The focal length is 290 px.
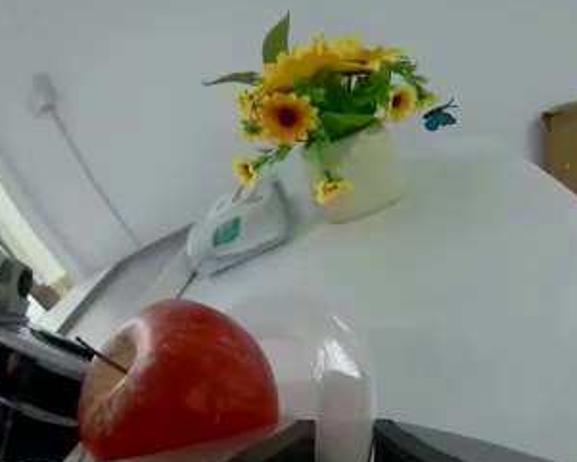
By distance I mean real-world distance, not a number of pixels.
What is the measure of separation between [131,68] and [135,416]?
0.713 metres

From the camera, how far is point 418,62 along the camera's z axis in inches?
19.24

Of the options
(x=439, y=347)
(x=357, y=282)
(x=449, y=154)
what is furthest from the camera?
(x=449, y=154)

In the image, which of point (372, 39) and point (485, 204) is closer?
point (485, 204)

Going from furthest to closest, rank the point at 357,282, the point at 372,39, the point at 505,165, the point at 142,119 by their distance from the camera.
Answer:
1. the point at 142,119
2. the point at 372,39
3. the point at 505,165
4. the point at 357,282

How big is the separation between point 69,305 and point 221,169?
1.662ft

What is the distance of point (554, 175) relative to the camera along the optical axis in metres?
0.482

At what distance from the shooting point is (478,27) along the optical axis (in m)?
0.431

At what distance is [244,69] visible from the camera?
1.834ft

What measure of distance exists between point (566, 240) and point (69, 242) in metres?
1.147

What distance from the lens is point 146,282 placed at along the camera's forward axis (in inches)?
15.29

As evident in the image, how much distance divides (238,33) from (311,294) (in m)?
0.545

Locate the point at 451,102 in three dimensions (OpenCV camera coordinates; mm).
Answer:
(310, -266, 507)

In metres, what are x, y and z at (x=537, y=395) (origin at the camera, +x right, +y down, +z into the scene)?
(0.098, 0.063, 0.077)

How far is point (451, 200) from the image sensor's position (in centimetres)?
22.7

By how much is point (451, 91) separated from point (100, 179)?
85.1cm

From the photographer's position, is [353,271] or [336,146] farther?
[336,146]

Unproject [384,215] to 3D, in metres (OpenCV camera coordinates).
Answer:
(0.087, -0.016, 0.258)

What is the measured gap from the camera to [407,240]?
210mm

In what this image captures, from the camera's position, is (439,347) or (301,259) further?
(301,259)

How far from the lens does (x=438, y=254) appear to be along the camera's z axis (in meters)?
0.180

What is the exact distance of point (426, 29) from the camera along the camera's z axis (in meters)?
0.459

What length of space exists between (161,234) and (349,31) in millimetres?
655
